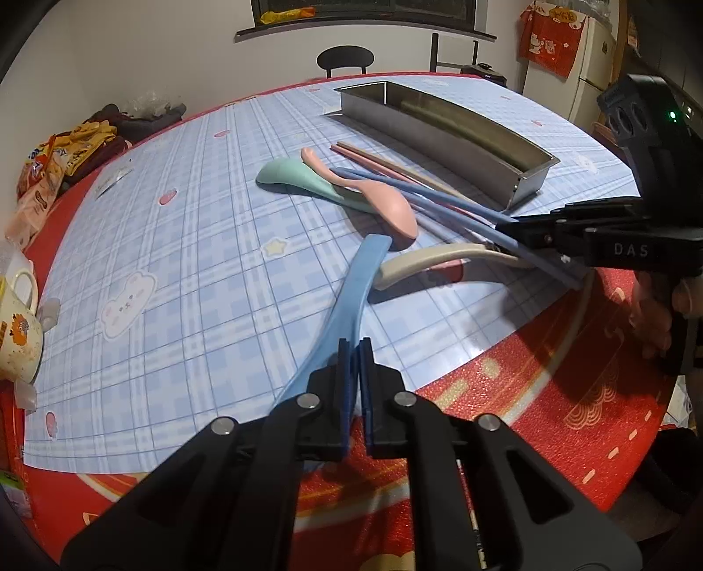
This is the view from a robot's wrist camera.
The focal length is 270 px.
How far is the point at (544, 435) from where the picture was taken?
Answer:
Roughly 103 mm from the viewpoint.
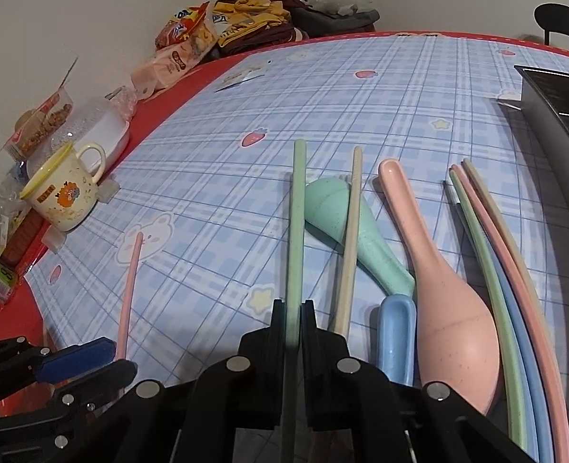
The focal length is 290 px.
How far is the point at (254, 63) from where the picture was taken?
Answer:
Roughly 487 mm from the viewpoint.
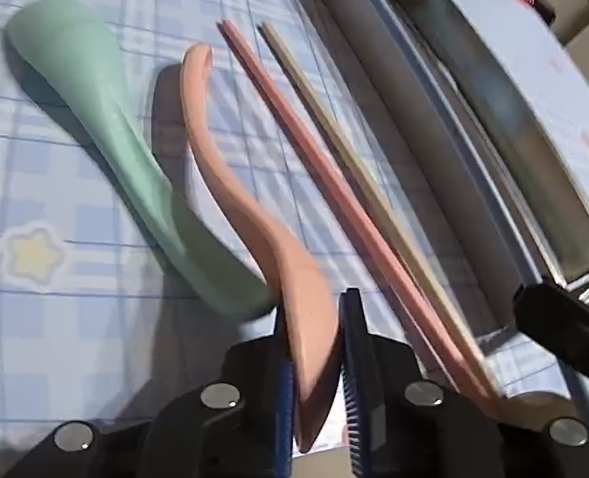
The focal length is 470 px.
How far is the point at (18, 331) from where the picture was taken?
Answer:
Roughly 106 mm from the viewpoint.
